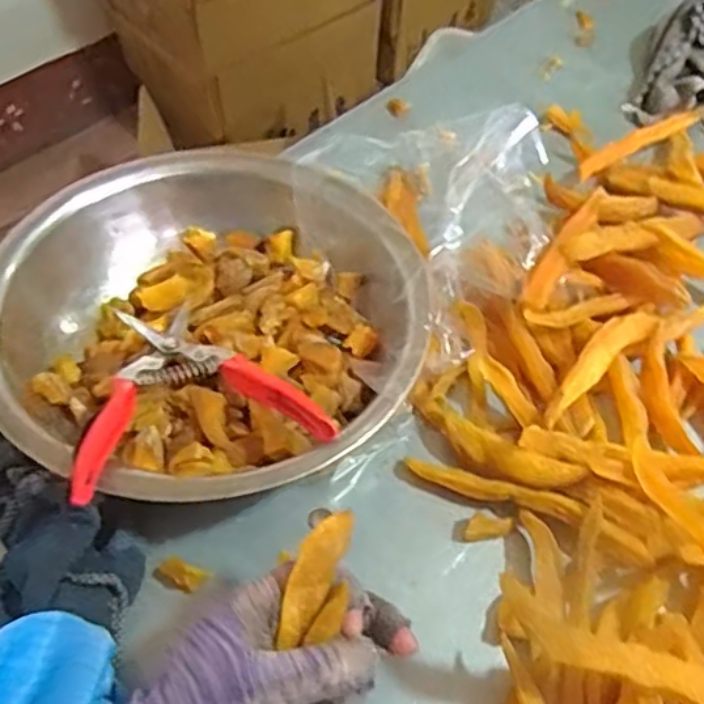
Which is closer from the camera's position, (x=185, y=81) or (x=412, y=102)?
(x=412, y=102)

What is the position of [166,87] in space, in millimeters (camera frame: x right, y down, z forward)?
(-369, -532, 1681)

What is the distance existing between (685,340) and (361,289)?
0.742ft

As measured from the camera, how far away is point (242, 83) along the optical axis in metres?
1.675

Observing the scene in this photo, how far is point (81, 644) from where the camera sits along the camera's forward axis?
0.362 metres

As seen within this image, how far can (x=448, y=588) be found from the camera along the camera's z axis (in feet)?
1.421

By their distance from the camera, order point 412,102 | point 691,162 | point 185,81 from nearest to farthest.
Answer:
point 691,162, point 412,102, point 185,81

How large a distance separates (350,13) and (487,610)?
4.988 feet

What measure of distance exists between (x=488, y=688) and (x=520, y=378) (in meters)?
0.201

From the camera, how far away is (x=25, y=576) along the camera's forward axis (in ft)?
1.347

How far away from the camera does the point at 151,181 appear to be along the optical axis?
546mm

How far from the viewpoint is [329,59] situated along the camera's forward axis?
1737 millimetres

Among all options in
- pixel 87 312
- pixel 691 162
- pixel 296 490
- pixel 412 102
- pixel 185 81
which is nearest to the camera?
pixel 296 490

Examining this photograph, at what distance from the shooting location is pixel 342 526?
35.8 cm

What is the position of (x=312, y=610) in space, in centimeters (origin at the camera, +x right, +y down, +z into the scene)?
(-1.9, 12.2, 35.5)

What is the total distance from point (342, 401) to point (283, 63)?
137.0 centimetres

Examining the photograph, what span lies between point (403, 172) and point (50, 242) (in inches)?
10.78

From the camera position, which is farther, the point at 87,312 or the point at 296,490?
the point at 87,312

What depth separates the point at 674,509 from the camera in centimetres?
41.6

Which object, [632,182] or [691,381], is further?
[632,182]

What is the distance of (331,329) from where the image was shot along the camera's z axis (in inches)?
20.19

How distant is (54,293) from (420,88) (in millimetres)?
359

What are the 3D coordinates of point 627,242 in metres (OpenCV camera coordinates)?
(0.199, -0.079, 0.545)
